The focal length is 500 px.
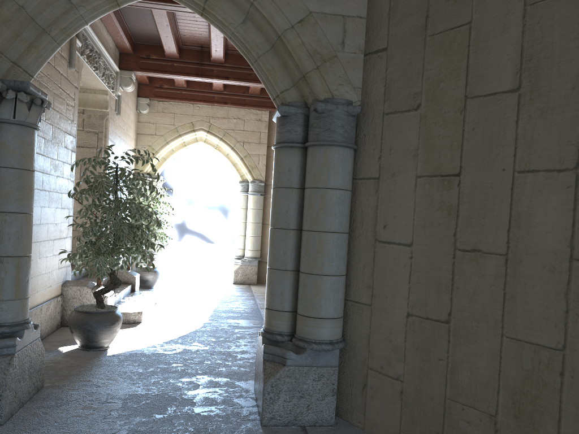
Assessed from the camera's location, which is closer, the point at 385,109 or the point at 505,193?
the point at 505,193

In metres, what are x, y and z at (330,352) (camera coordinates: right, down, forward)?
(0.22, 0.61, 2.70)

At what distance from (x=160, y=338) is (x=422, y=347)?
8.90 ft

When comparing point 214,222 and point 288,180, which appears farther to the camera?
point 214,222

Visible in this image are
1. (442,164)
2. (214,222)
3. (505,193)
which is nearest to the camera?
(505,193)

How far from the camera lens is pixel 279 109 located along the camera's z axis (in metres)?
2.76

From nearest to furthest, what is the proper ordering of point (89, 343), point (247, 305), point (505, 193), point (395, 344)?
point (505, 193) < point (395, 344) < point (89, 343) < point (247, 305)

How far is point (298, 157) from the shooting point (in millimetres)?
2792

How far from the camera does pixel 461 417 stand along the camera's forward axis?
222 centimetres

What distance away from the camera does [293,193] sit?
2800mm

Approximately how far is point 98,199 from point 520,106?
3.02 m

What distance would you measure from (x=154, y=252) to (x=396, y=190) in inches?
256

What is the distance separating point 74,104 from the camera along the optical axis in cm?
469

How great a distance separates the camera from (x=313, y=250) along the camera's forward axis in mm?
2687

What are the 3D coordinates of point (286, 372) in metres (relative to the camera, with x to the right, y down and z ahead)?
(-0.01, 0.71, 2.67)

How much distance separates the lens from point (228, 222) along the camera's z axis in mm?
10237

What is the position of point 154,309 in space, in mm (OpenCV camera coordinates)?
(-1551, 795, 5762)

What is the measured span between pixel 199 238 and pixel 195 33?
15.7ft

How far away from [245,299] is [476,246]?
4.95 metres

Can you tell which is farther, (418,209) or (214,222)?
(214,222)

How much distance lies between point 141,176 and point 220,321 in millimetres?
3782

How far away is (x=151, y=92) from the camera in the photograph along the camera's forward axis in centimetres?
799

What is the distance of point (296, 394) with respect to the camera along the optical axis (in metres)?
2.69
